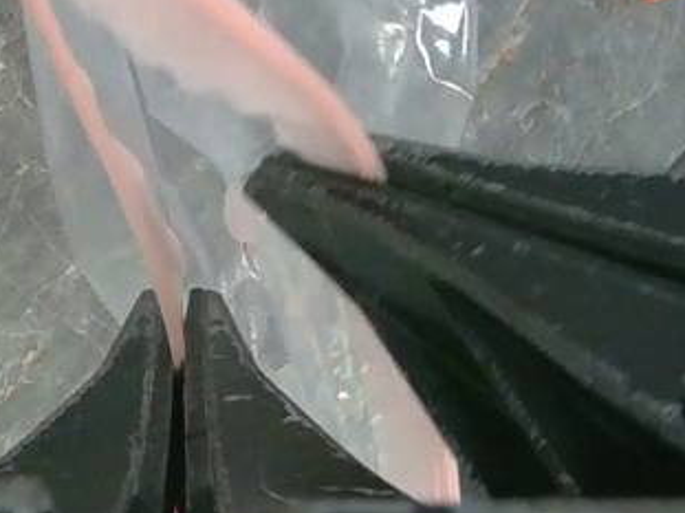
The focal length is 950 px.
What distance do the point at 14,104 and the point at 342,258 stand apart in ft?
0.718

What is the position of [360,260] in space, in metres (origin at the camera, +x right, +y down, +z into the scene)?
(0.002, 0.001, 0.145)

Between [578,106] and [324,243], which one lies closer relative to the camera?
[324,243]

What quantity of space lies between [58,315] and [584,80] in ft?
1.062

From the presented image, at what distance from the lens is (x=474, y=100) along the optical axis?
1.554ft

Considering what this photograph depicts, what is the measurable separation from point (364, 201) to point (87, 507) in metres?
0.076

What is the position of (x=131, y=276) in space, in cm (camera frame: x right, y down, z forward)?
(-8.0, 0.8, 35.2)

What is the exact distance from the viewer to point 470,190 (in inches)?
5.26

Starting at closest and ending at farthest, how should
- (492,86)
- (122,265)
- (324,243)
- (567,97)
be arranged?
(324,243), (122,265), (492,86), (567,97)

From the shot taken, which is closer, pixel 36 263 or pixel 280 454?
pixel 280 454

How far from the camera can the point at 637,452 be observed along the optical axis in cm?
11.6

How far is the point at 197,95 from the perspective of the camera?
148 mm

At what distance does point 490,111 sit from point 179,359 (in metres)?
0.387

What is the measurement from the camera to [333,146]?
14.4cm

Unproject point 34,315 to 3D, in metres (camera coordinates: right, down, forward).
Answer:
(-0.110, 0.021, 0.327)

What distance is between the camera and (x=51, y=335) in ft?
1.085

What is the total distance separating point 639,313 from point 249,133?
0.064m

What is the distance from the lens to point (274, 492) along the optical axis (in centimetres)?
7.7

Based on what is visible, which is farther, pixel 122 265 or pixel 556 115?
pixel 556 115

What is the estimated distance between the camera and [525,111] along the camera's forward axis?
19.56 inches

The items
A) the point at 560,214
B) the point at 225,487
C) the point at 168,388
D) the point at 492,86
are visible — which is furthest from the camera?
the point at 492,86

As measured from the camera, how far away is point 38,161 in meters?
0.330

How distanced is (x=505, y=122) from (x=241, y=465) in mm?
423
